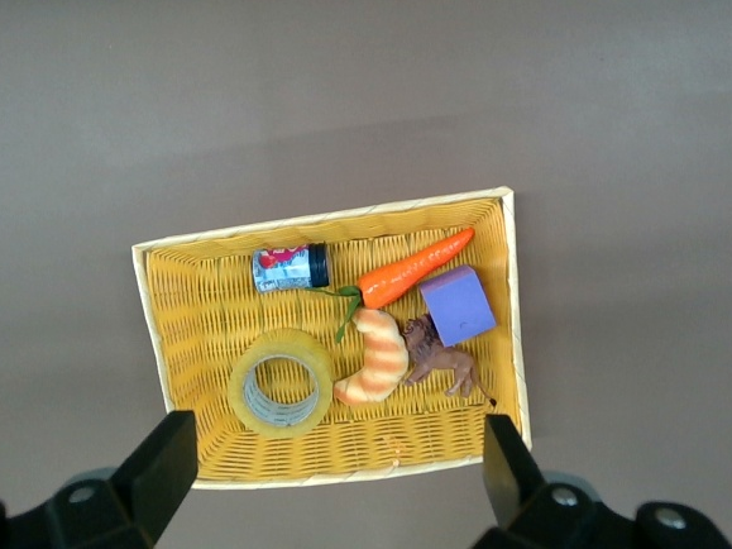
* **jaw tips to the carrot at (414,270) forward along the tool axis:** 14.4 in
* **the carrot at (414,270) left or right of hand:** right
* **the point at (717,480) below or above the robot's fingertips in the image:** below
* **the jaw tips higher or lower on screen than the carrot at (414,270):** lower
